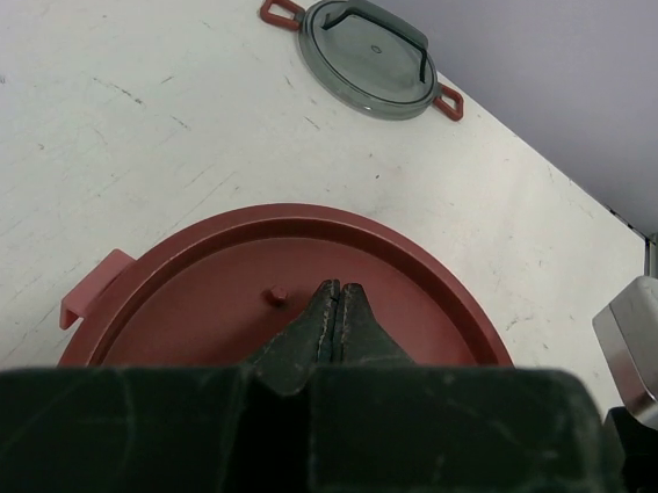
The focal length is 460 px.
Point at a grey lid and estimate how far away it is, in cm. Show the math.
Location: (366, 55)
Endpoints: (303, 23), (435, 93)
Apparent span = √((435 - 303)² + (93 - 23)²) = 149 px
True span ≈ 13.9 cm
Depth = focal length × true span / apparent span = 460 × 13.9 / 149 = 42.9 cm
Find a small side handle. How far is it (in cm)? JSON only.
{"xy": [78, 302], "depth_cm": 12.2}
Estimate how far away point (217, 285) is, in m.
0.141
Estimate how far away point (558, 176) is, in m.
0.508
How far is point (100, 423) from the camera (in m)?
0.032
